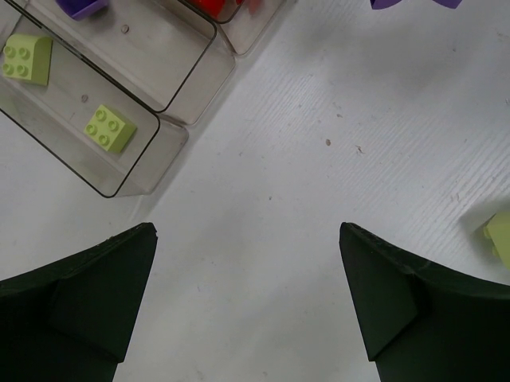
(1) Is the yellow-green lego seen at (x=27, y=53) inside 200 millimetres of the manipulator's finger tips?
A) No B) Yes
Solution: A)
(2) How far ahead along the tool axis is the green lego seen at (x=496, y=230) from the TCP?
A) 78 millimetres B) 44 millimetres C) 25 millimetres
Solution: B)
(3) Side offset from my fingertips to the green lego seen at (x=496, y=230)?
A) 187 millimetres to the left B) 187 millimetres to the right
Solution: B)
